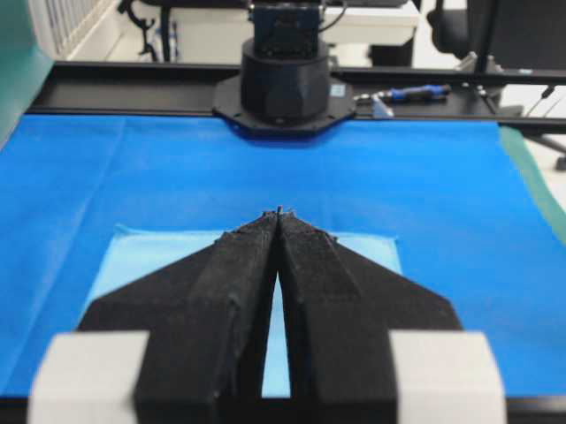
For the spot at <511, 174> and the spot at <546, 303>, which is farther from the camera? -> the spot at <511, 174>
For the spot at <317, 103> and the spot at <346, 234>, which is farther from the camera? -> the spot at <317, 103>
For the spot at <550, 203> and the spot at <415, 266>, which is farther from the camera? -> the spot at <550, 203>
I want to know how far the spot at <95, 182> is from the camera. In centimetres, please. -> 66cm
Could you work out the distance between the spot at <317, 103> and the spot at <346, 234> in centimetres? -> 25cm
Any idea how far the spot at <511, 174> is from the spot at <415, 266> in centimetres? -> 61cm
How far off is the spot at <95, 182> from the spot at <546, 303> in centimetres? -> 62cm
